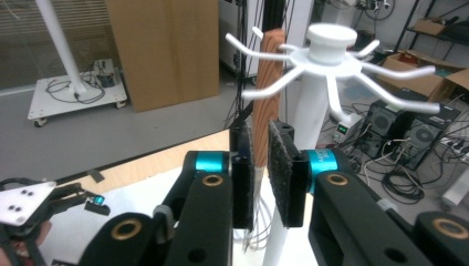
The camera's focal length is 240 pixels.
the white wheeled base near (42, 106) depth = 70.4 inches
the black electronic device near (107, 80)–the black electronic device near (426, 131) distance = 89.9 inches
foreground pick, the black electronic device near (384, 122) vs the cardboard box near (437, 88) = the black electronic device
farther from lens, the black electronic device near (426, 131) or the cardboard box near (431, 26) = the cardboard box
